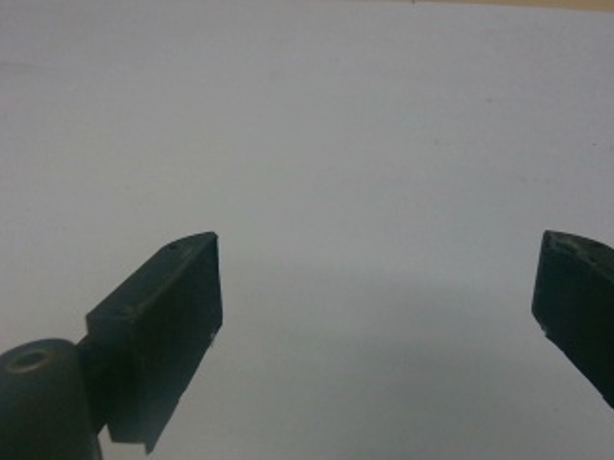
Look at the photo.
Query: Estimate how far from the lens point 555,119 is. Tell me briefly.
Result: About 9.3 inches from the camera.
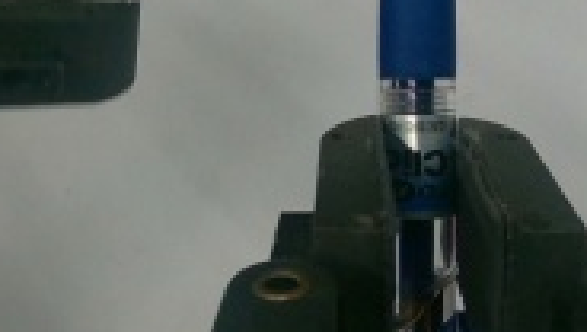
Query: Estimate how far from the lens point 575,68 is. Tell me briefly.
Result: About 9.4 inches from the camera.
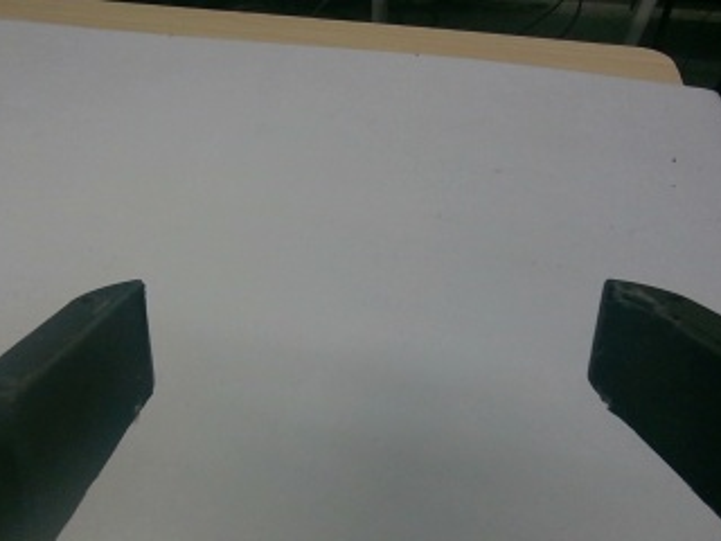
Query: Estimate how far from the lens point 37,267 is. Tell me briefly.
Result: About 9.1 inches from the camera.
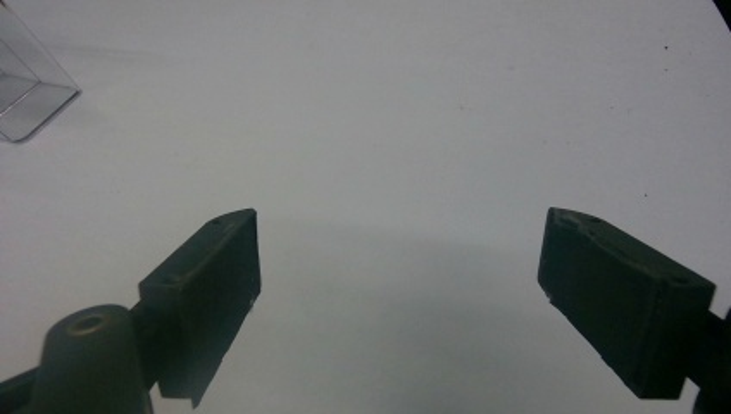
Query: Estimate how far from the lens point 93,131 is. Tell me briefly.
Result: About 10.0 inches from the camera.
